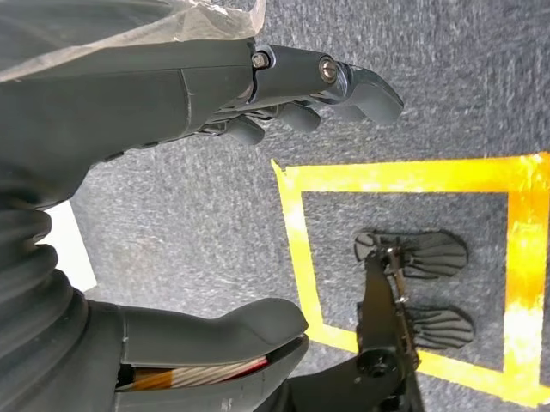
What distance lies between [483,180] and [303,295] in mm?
578

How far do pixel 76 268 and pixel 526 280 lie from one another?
74.41 inches

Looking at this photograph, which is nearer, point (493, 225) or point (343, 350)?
point (493, 225)

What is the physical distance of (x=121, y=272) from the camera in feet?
5.583

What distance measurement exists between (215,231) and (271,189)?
0.304 meters

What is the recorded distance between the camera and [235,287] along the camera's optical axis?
48.09 inches

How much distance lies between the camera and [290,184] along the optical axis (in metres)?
0.937

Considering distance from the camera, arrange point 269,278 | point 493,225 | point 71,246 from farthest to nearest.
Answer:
point 71,246, point 269,278, point 493,225

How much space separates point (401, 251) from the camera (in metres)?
0.764

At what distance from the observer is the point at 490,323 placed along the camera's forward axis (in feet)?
2.381

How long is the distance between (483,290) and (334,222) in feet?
1.155

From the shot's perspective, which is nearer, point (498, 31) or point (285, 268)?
point (498, 31)

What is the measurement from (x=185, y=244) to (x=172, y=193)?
0.185 meters

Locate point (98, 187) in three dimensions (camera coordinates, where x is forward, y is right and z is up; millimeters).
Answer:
(1580, -725, 76)

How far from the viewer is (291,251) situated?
1013 mm

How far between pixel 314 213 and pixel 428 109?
0.370 metres

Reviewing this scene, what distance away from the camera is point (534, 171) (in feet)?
1.943

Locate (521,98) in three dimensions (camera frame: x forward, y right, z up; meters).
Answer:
(0.574, 0.402, 0.177)

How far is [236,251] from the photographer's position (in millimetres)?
1158

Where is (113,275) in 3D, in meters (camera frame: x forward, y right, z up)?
(1.761, -0.741, -0.324)

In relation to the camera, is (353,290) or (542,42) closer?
(542,42)

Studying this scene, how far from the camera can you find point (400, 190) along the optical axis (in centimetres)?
75.6

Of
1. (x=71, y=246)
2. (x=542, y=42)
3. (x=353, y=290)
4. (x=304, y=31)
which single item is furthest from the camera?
(x=71, y=246)
